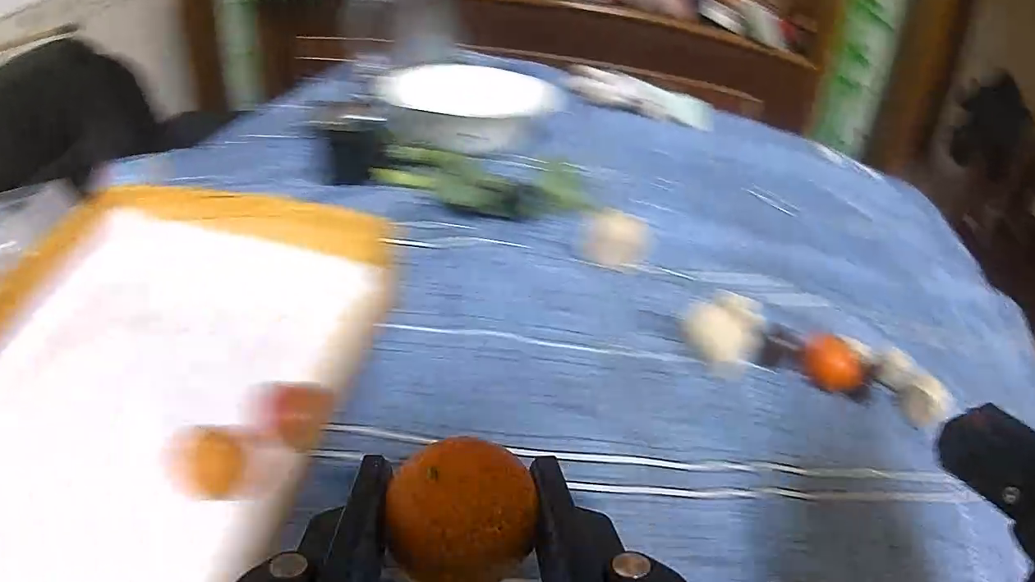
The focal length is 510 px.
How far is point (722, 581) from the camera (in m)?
0.17
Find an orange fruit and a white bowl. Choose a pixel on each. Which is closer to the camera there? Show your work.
Orange fruit: pixel (462, 503), depth ≈ 9.5 cm
White bowl: pixel (489, 122), depth ≈ 37.6 cm
Compare the depths: 9.5 < 37.6
Closer to the camera: orange fruit
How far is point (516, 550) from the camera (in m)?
0.10
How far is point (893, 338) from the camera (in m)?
0.28
